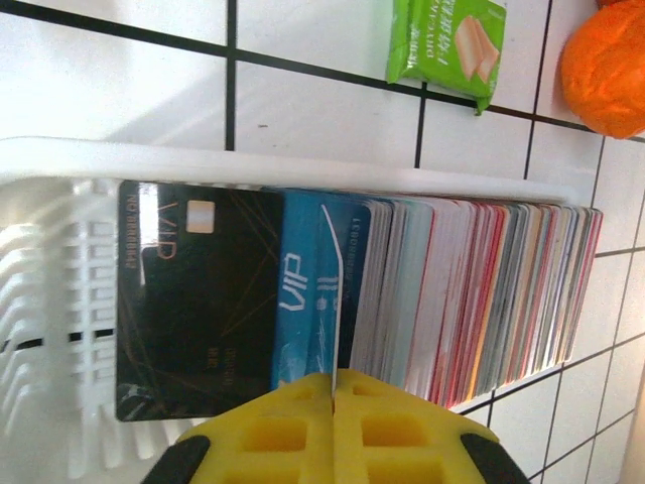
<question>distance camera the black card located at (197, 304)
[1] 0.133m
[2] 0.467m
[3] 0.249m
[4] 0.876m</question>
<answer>[1]</answer>
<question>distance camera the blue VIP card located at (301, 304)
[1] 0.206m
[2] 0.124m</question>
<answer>[2]</answer>
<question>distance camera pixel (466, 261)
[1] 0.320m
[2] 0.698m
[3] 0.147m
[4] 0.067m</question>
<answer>[3]</answer>
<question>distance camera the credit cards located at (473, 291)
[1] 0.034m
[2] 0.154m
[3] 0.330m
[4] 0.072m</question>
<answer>[2]</answer>
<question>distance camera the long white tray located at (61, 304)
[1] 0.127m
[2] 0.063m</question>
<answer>[1]</answer>
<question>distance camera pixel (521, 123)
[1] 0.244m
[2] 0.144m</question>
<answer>[1]</answer>
